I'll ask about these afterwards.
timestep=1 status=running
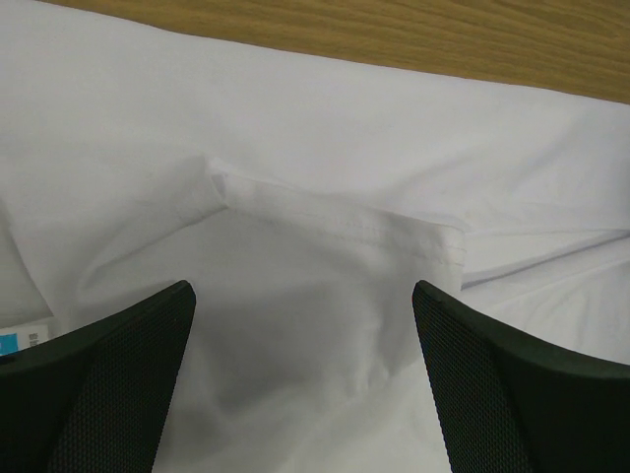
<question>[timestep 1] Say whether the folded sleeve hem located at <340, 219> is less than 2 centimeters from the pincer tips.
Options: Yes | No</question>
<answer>No</answer>
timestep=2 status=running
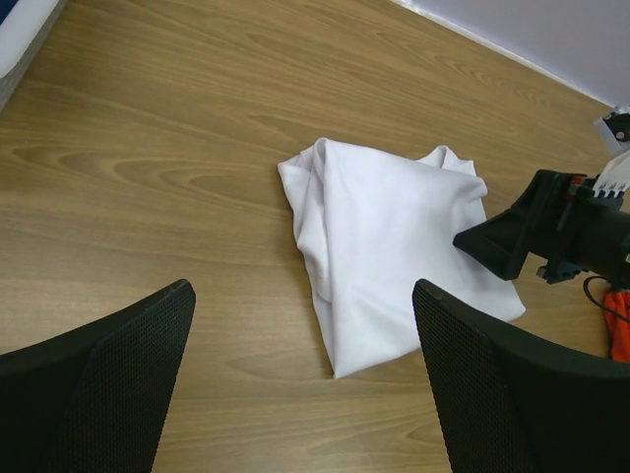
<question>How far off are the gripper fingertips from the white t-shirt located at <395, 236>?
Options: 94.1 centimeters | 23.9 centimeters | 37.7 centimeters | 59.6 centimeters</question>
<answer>23.9 centimeters</answer>
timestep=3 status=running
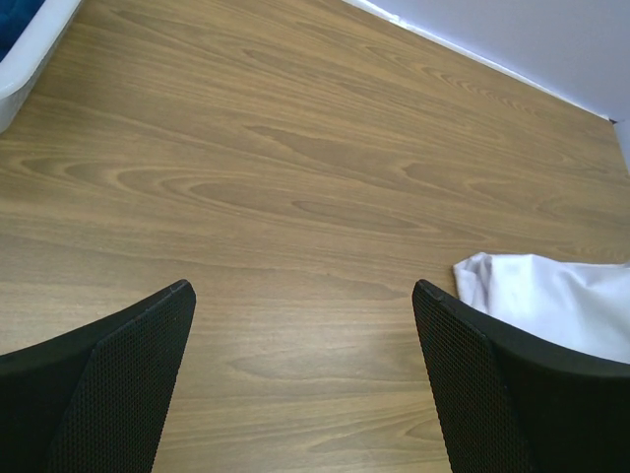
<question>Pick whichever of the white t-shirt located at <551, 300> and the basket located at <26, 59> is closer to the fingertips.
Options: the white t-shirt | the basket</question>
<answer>the basket</answer>
